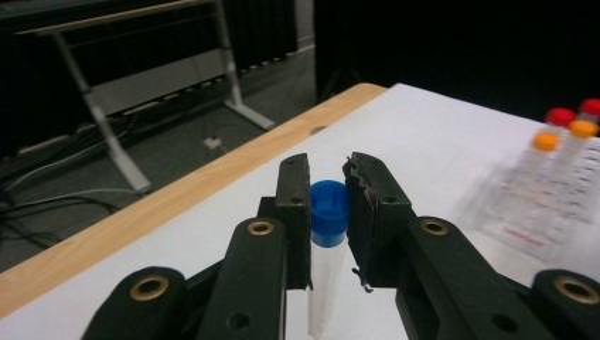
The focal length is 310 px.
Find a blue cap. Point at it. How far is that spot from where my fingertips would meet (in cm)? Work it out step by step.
Where the fingertips would meet: at (326, 191), depth ≈ 11.4 cm
Blue cap: at (330, 201), depth ≈ 9.3 cm
Ahead = object depth - fingertip depth = 9.3 - 11.4 = -2.1 cm
Right of the fingertips ≈ 0.0 cm
Down from the fingertips ≈ 0.2 cm
Straight-line distance = sqrt(ahead^2 + right^2 + down^2) = sqrt((-2.1)^2 + 0.0^2 + 0.2^2) = 2.1 cm
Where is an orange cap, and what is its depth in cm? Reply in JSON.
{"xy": [583, 129], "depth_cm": 31.7}
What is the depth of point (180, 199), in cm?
47.4
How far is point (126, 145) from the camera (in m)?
1.740
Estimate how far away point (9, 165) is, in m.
1.643
